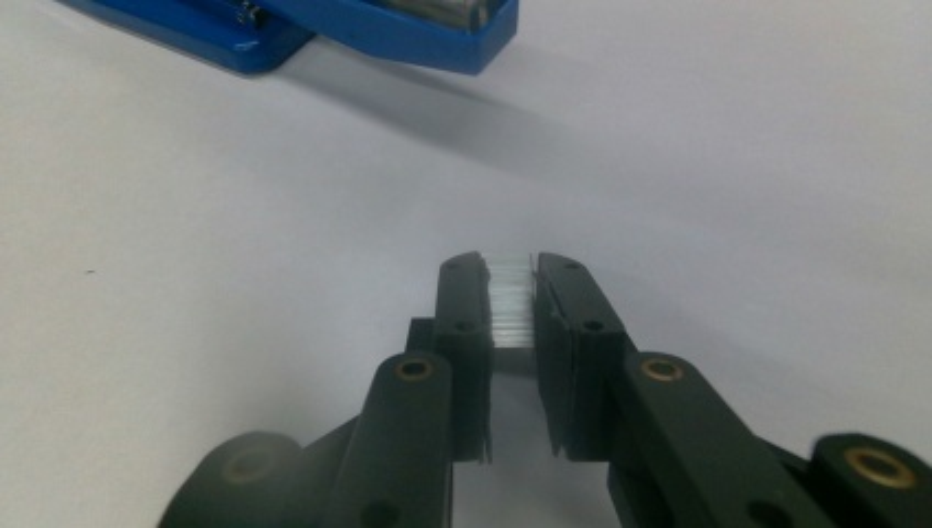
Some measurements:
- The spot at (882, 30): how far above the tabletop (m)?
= 0.000
